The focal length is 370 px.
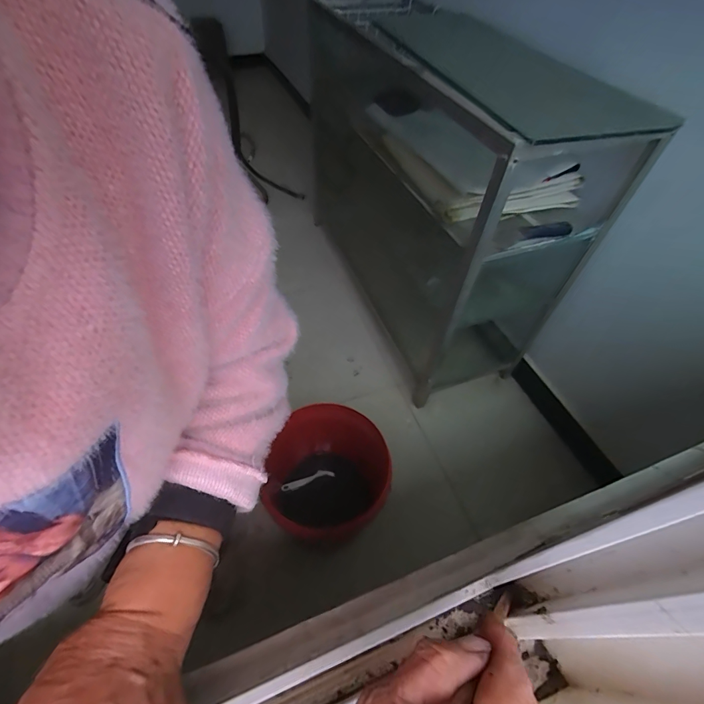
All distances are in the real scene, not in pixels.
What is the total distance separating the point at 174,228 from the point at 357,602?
289 mm

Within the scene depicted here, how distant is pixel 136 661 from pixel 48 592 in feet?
0.305

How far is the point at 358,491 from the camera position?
1.064 meters

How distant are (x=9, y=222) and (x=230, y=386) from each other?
0.182 meters

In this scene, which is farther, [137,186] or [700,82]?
[700,82]

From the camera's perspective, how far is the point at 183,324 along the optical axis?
0.209 meters

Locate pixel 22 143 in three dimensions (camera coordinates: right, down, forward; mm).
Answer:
(-104, -66, 116)

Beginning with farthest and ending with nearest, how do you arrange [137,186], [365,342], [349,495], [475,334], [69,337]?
[365,342], [475,334], [349,495], [137,186], [69,337]

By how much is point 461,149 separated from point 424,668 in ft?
2.711

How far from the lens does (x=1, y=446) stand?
11.7cm

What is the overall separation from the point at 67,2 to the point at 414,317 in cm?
107.6

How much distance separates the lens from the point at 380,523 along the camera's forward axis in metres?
1.123

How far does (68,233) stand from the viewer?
0.430ft

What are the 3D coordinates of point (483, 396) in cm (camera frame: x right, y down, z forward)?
(45.1, 15.1, 128.6)

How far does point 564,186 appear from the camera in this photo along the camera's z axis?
90.7 cm

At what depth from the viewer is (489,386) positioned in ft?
4.310

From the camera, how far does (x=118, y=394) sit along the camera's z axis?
153 millimetres

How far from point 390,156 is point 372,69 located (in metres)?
0.220

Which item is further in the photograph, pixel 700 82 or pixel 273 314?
pixel 700 82

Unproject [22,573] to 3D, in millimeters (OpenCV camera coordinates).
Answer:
(-136, 91, 152)

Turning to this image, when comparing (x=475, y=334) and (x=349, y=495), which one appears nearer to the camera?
(x=349, y=495)

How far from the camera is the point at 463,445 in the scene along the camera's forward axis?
1.214 m

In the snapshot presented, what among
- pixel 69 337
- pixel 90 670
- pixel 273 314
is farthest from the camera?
pixel 273 314
